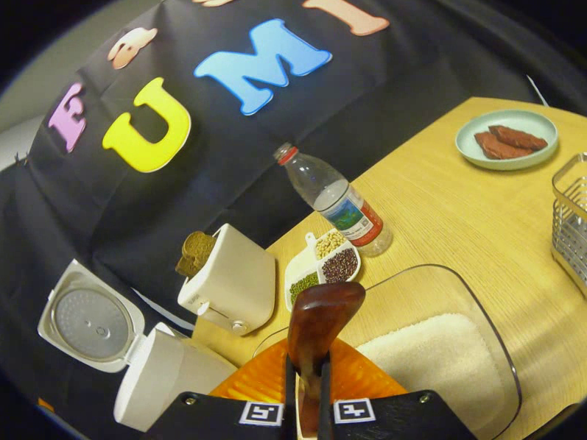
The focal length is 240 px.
> Find a rice cooker and give the pixel.
<157, 369>
> Please report the distance between the lens and point <356, 96>. (in mm)
611 mm.
> Of point <227, 271> and the wooden spoon, which has the smaller depth?
The wooden spoon.
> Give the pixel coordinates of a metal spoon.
No metal spoon in view, so I can't say.
> Point to a white toaster, then give the depth in mm.
<230, 282>, 393 mm
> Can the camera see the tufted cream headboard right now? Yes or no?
No.
